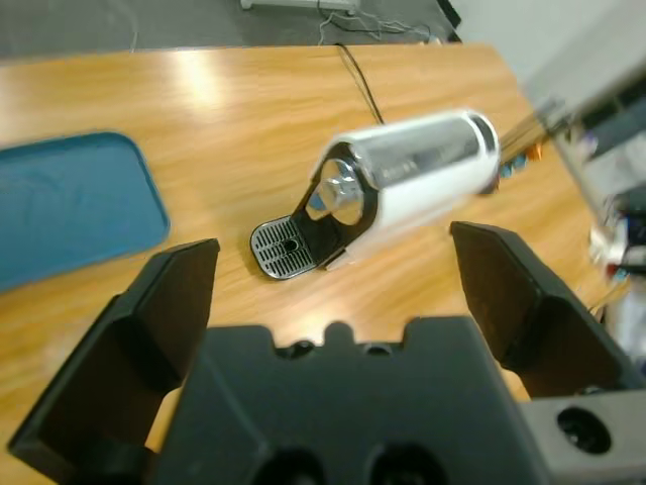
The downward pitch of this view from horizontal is 60 deg.
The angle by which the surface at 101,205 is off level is 1 deg.
